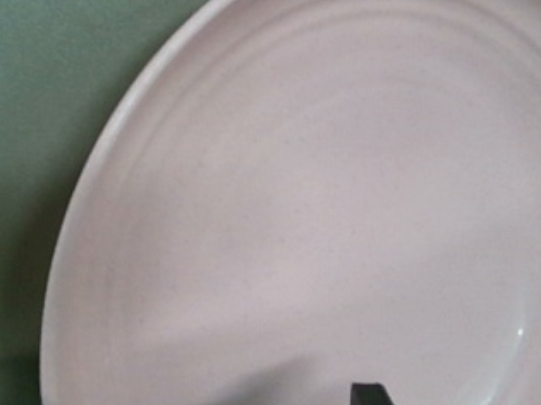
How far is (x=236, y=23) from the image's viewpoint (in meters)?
0.152

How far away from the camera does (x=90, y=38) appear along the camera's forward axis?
0.149 meters

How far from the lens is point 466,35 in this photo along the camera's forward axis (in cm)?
19.0

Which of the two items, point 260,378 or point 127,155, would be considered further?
point 260,378

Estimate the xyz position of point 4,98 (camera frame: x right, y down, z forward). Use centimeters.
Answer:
(-5.9, -2.3, 14.3)

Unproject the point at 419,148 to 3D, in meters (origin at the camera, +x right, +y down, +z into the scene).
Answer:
(0.042, -0.016, 0.192)

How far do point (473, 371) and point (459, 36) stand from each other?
0.329 feet

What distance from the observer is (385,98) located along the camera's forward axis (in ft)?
0.604

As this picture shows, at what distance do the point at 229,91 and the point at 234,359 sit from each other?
0.226 feet

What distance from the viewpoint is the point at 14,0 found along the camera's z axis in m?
0.140

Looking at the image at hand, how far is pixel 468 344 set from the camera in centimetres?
21.0

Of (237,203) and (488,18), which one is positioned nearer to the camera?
(237,203)

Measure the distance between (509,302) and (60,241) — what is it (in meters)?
0.145

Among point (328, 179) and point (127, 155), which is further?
point (328, 179)

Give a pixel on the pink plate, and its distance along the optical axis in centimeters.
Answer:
(390,229), 19.1 centimeters

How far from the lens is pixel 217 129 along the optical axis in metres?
0.164

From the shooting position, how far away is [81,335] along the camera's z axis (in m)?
0.145

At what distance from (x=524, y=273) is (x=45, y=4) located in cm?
16.2
